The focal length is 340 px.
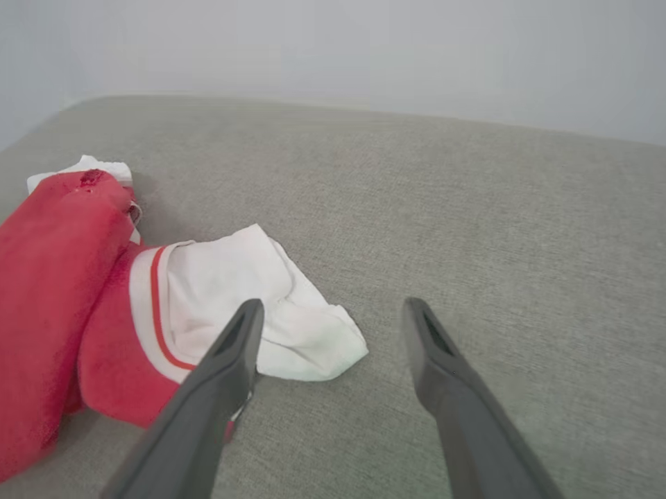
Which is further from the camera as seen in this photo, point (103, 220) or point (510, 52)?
point (510, 52)

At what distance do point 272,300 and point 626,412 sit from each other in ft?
0.600

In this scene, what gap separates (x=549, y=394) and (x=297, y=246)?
166 millimetres

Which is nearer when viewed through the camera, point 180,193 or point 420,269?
point 420,269

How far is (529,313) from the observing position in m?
0.190

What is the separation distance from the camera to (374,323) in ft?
0.651

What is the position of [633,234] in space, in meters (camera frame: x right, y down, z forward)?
(0.189, -0.009, 0.216)

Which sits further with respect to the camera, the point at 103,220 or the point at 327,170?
the point at 327,170

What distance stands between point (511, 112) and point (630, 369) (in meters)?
0.375

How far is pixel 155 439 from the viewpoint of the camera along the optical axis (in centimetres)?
6.0

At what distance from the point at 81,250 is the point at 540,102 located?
0.496 m

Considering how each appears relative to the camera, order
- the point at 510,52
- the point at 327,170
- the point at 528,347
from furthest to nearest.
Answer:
1. the point at 510,52
2. the point at 327,170
3. the point at 528,347

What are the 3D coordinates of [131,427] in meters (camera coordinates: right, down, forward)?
(-0.115, 0.102, 0.190)

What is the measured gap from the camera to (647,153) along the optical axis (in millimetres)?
271

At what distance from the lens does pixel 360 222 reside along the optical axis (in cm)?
24.8

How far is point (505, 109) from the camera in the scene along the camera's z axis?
44.5 centimetres

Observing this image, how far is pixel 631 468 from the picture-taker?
0.143m

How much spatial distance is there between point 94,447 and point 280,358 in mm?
123

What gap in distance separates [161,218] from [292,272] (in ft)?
0.459

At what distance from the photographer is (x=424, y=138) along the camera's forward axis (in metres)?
0.315

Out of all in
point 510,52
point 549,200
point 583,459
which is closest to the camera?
point 583,459

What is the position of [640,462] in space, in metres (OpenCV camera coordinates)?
(0.132, 0.091, 0.143)

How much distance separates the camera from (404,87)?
475 millimetres
